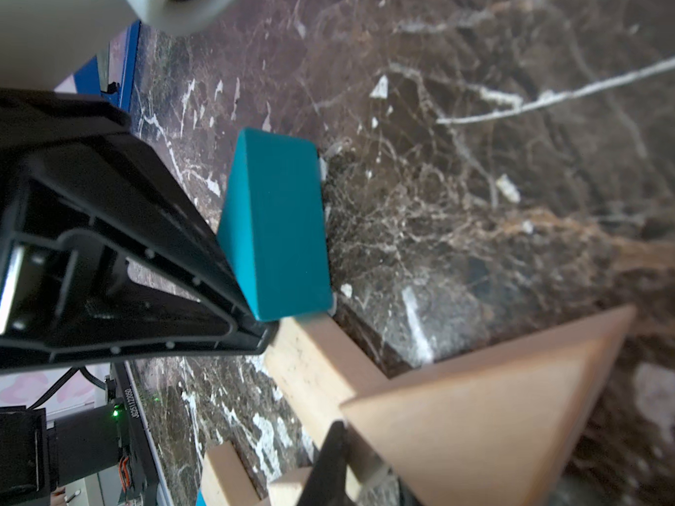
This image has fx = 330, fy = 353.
Prompt: Determine if the tan triangle at x=465, y=448 is positioned left of the end effector. Return a boolean.
Response: False

